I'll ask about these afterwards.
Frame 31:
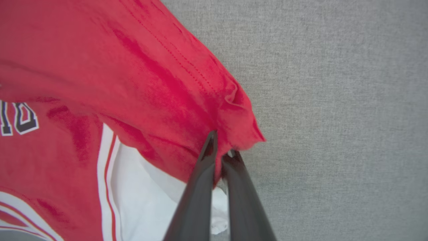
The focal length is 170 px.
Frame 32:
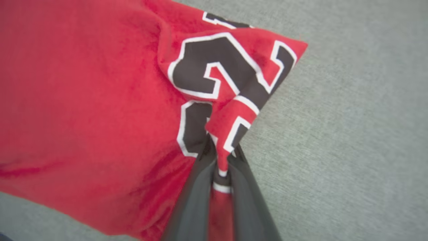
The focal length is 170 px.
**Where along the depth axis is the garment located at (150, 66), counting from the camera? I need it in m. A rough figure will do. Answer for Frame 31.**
0.12 m

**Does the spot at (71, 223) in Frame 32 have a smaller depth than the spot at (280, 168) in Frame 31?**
Yes

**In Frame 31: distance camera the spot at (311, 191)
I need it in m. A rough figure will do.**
0.15 m

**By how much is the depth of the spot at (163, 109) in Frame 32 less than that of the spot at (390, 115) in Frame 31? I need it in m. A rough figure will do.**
0.03 m

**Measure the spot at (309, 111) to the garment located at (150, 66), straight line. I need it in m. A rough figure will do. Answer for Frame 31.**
0.13 m

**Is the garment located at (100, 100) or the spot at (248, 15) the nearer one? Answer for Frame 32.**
The garment located at (100, 100)

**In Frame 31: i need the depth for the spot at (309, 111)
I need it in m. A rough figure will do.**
0.14 m

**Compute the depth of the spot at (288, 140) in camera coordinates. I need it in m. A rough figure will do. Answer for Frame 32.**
0.12 m

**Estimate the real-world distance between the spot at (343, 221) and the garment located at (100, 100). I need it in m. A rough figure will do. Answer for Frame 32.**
0.19 m

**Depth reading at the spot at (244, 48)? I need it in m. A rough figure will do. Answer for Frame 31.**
0.13 m

